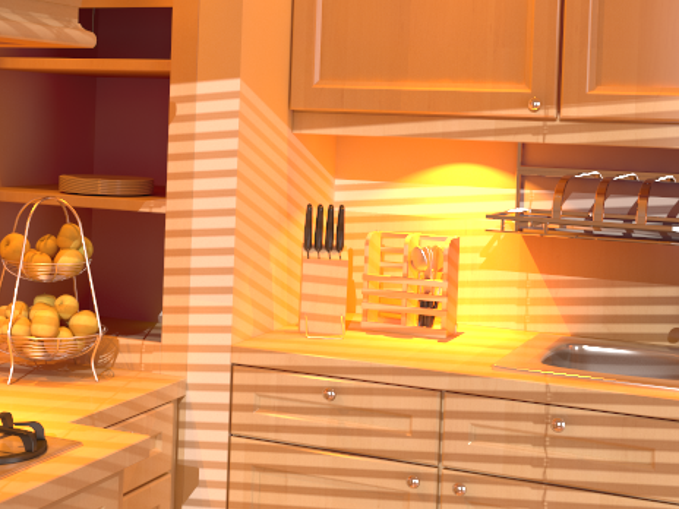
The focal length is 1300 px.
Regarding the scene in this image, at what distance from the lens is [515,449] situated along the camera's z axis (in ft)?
8.38

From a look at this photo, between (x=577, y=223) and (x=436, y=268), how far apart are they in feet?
1.18

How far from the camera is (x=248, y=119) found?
2.73 m

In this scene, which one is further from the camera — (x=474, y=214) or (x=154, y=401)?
(x=474, y=214)

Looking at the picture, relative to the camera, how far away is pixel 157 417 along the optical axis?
2661 millimetres

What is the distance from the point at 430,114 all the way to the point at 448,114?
0.13ft

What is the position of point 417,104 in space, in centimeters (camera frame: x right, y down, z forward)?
(17, -33, 283)

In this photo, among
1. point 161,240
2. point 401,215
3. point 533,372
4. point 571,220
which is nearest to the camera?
point 533,372

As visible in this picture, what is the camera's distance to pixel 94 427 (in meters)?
2.30

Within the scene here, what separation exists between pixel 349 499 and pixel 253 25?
99 cm

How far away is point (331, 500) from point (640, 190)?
0.90 m

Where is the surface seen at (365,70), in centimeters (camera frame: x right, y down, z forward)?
(6, -41, 287)

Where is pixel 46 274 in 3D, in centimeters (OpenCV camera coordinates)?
(-61, 4, 265)

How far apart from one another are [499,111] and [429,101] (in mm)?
153

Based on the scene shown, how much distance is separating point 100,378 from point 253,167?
552 millimetres

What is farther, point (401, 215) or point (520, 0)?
point (401, 215)

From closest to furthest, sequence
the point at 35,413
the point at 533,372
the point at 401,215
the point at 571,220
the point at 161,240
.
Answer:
1. the point at 35,413
2. the point at 533,372
3. the point at 571,220
4. the point at 401,215
5. the point at 161,240

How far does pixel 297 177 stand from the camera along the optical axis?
9.92ft

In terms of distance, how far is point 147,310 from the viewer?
348cm

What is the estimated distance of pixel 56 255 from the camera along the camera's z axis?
2.71 metres

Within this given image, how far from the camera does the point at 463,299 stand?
3178 millimetres

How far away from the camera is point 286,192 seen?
296cm

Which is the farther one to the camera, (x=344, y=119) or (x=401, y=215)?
(x=401, y=215)
